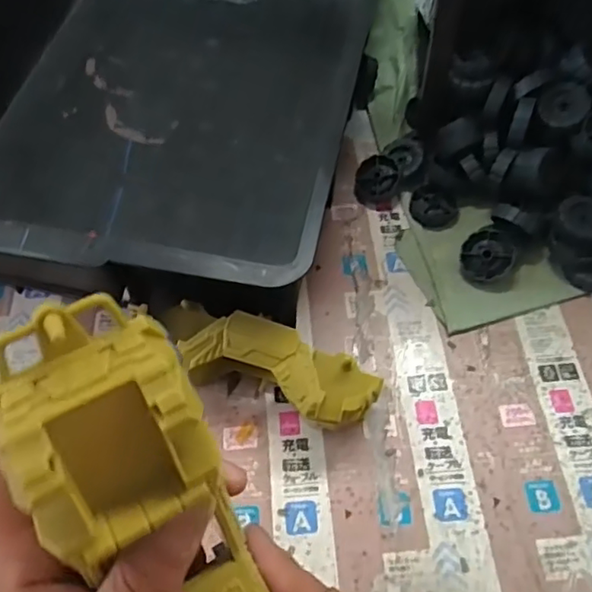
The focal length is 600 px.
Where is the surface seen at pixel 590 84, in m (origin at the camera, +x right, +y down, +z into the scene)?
(0.224, -0.161, 0.459)

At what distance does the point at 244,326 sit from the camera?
387mm

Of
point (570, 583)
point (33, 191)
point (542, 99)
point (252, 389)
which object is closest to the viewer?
point (570, 583)

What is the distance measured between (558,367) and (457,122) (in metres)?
0.21

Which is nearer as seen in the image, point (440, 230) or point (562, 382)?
point (562, 382)

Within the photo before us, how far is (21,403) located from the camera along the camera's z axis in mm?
162

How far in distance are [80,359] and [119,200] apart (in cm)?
37.1

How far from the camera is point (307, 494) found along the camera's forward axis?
1.277ft

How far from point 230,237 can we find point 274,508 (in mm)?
221

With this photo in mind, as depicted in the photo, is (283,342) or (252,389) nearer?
(283,342)

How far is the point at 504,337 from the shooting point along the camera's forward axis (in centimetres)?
44.9

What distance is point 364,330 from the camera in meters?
0.45

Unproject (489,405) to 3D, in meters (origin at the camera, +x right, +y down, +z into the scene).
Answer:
(0.135, 0.076, 0.419)

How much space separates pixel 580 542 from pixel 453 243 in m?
0.23

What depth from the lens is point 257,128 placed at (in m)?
0.56

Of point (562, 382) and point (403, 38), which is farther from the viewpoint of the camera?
point (403, 38)

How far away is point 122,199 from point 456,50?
30.1 centimetres

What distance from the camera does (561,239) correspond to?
0.46 metres

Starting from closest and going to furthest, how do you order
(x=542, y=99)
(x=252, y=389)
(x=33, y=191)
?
(x=252, y=389) < (x=542, y=99) < (x=33, y=191)

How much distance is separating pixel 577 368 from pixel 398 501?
16.5cm

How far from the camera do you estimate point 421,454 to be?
1.321 feet

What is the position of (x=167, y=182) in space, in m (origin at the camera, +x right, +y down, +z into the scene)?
(-0.113, -0.100, 0.529)

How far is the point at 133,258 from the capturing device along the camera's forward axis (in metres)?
0.36
